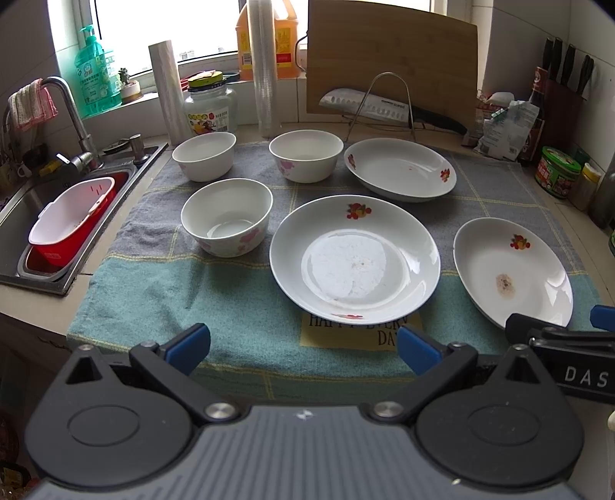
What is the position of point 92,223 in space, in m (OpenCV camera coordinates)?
(-0.371, -0.061, 0.396)

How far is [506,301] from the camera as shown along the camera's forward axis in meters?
0.27

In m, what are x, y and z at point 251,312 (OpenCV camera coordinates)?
(-0.054, 0.055, 0.283)

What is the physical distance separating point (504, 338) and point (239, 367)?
27.4 centimetres

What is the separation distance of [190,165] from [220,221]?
12.1cm

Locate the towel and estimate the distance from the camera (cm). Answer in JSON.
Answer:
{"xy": [215, 308], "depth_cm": 28.0}

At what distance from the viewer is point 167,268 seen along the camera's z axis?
12.72 inches

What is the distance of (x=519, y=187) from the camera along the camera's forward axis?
1.422ft

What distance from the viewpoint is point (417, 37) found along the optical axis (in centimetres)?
40.2

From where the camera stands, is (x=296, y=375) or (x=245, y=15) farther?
(x=245, y=15)

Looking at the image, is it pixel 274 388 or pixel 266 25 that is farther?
pixel 266 25

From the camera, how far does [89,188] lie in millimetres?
496

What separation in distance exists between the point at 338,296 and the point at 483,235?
0.706 feet

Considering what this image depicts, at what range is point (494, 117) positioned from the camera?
1.472ft

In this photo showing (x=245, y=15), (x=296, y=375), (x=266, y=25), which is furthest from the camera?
(x=245, y=15)

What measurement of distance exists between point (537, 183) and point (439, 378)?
636 millimetres

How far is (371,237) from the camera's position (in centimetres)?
34.1

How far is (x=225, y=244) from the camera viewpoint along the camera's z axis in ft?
0.96
